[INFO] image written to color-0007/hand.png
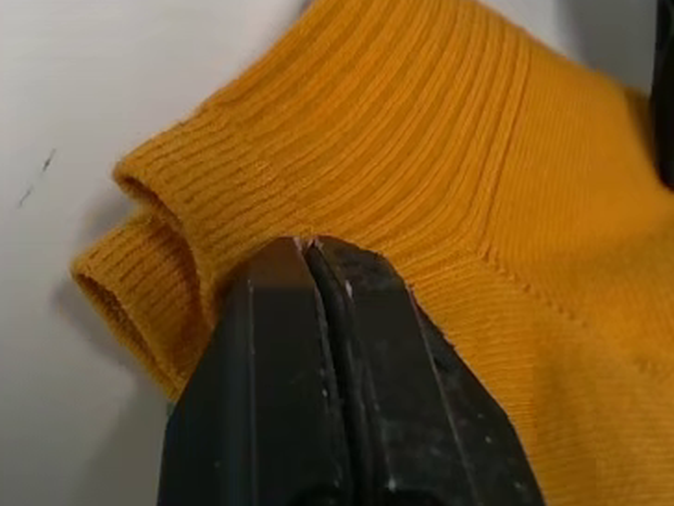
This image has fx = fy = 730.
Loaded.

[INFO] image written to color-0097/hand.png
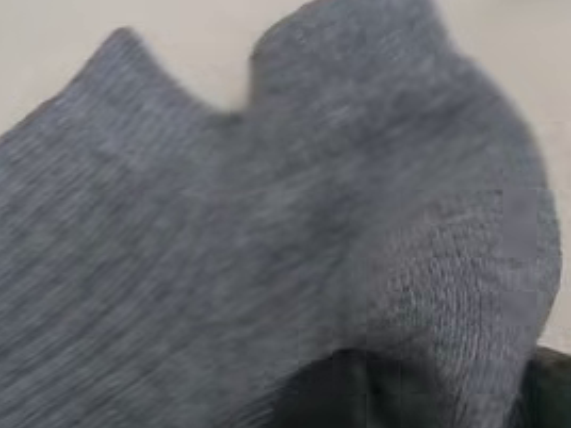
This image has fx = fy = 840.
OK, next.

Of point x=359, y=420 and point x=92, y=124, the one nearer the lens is point x=359, y=420.
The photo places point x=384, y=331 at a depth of 8.8 cm.
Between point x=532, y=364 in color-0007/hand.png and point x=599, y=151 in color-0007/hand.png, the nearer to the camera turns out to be point x=532, y=364 in color-0007/hand.png.
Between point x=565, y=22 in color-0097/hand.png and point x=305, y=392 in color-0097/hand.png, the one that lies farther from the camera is point x=565, y=22 in color-0097/hand.png.
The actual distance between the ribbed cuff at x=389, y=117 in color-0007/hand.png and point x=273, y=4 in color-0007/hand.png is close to 4.3 cm.
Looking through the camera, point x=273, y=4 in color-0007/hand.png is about 14.3 cm away.
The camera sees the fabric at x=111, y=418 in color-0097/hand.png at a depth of 9.9 cm.
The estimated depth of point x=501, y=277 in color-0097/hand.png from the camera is 9.0 cm.
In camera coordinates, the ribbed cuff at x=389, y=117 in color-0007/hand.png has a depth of 11.8 cm.
